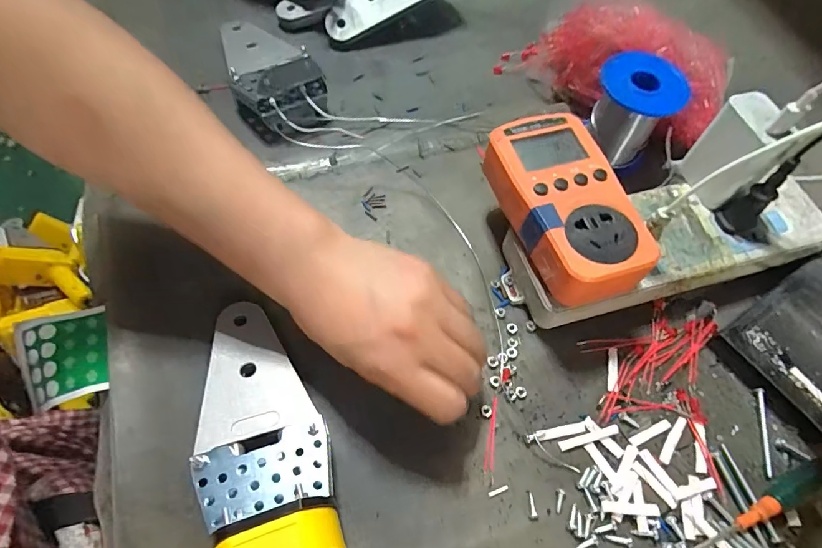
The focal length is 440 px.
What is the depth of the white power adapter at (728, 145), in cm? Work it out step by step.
Edge pixels: (781, 112), (697, 197)
Real span ~ 7.9 cm
Span in pixels = sqrt((781 - 697)**2 + (197 - 112)**2) = 120 px
Depth = focal length * real span / span in pixels = 440 * 7.9 / 120 = 29.0 cm
